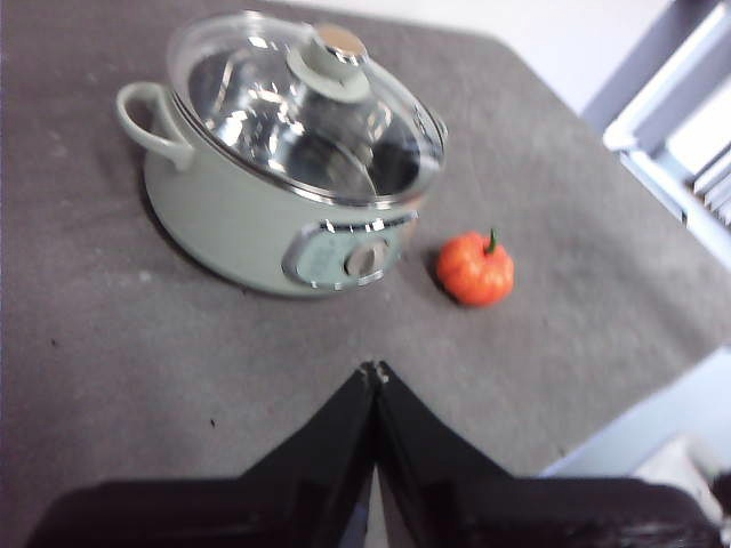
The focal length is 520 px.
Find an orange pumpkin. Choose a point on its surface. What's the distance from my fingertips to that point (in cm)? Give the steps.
Where the fingertips would meet: at (373, 379), depth ≈ 13.3 cm
Orange pumpkin: at (475, 268), depth ≈ 52.9 cm
Ahead = object depth - fingertip depth = 52.9 - 13.3 = 39.6 cm
Right of the fingertips ≈ 10.4 cm
Down from the fingertips ≈ -3.3 cm
Total distance = √(ahead² + right² + down²) = √(39.6² + 10.4² + (-3.3)²) = 41.1 cm
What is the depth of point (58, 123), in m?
0.491
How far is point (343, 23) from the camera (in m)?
0.882
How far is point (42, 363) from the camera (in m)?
0.353
